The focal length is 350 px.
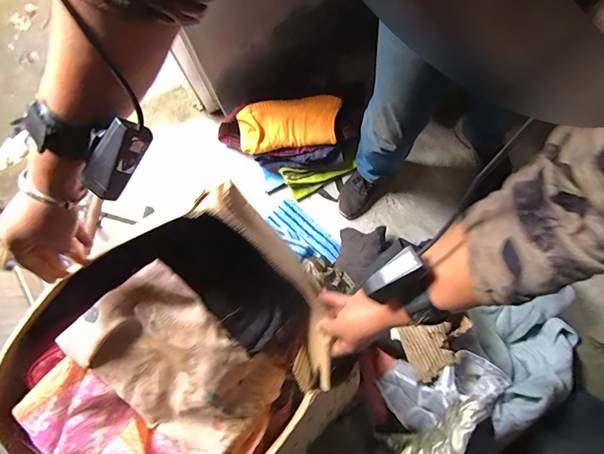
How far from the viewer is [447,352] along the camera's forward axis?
75.4cm

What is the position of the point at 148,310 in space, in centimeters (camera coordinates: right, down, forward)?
(-19.8, 10.8, 45.5)

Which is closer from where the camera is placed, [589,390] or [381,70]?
[381,70]

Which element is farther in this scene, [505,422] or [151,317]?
[505,422]

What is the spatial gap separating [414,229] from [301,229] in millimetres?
361

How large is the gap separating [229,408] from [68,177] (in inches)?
14.44

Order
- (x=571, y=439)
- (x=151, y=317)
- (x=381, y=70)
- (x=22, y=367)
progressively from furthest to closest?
1. (x=571, y=439)
2. (x=381, y=70)
3. (x=22, y=367)
4. (x=151, y=317)

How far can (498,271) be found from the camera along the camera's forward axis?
303 mm

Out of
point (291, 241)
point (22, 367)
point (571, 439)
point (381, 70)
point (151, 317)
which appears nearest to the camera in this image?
point (151, 317)

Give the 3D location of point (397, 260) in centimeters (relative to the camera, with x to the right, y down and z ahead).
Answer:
(9.6, 3.3, 35.6)

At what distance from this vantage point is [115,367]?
473 millimetres

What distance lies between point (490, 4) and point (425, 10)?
2.51 inches

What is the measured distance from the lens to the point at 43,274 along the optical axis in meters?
0.403

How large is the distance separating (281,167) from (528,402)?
84.7cm

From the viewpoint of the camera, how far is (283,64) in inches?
41.71

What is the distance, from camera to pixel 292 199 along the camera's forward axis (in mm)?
1144

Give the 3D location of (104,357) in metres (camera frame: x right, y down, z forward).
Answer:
(-0.264, 0.173, 0.470)

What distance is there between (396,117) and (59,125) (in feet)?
1.841

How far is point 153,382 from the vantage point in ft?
1.607

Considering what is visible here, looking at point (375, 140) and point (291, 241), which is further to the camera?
point (291, 241)

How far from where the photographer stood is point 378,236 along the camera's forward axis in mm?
1058

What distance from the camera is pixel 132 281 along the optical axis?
17.67 inches

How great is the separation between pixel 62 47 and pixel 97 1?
1528 mm
